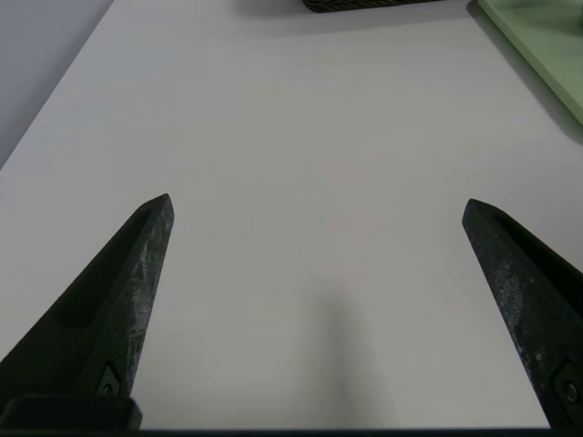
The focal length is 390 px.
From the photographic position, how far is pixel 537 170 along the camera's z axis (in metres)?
0.25

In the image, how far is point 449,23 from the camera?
386 millimetres

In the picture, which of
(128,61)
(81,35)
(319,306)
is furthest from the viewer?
(81,35)

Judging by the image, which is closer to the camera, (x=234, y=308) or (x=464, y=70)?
(x=234, y=308)

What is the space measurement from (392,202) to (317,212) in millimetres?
46

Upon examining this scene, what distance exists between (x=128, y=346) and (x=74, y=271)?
0.17 metres

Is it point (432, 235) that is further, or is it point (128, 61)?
point (128, 61)

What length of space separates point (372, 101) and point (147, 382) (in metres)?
0.25

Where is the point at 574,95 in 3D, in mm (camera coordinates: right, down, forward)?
(197, -86, 274)

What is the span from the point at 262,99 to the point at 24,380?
29.6cm

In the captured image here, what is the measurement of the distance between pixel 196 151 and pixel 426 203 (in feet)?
0.54

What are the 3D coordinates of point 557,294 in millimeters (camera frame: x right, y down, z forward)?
(56, 16, 82)

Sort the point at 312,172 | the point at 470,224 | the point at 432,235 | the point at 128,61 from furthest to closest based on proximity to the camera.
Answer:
1. the point at 128,61
2. the point at 312,172
3. the point at 432,235
4. the point at 470,224

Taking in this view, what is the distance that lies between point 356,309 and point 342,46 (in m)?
0.28

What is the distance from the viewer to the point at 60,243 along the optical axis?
0.24 meters

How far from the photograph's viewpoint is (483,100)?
29.9 centimetres

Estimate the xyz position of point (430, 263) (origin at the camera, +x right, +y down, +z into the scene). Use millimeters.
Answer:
(74, 24, 209)

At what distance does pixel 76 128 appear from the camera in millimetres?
326

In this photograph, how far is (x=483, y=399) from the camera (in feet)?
0.53

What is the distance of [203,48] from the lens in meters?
0.40

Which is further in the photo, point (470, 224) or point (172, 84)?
point (172, 84)

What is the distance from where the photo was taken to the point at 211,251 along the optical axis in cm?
22.7

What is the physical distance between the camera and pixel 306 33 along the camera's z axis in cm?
40.2
